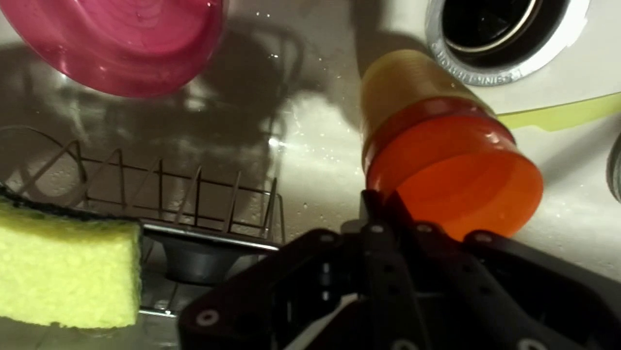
(1) Depth of the spot at pixel (586, 172) from the viewer? [millimeters] Say it as you would aloud.
Solution: three hundred twenty-three millimetres
(2) Report the point-to-point distance between the spot at pixel (586, 142) and the spot at pixel (320, 56). [millimeters] Say it as you would aloud.
Solution: two hundred forty-two millimetres
(3) Let me know the depth of the spot at pixel (320, 56). [millimeters] Say it as you would aloud.
Solution: two hundred sixty-five millimetres
(4) Depth reading at the spot at pixel (465, 270)? [millimeters] Say it as you would aloud.
Solution: ninety-six millimetres
(5) How big is the depth gap between the spot at pixel (264, 120) and the spot at pixel (345, 231)? [millimeters] Say it as you would aloud.
Solution: one hundred fifty-two millimetres
(6) Please tell me the depth of the spot at pixel (54, 328) as seen from the camera. [millimeters] Say it as you would aloud.
Solution: one hundred eighty-two millimetres
(7) Find out if the spot at pixel (586, 142) is farther than 100 millimetres from the camera
Solution: yes
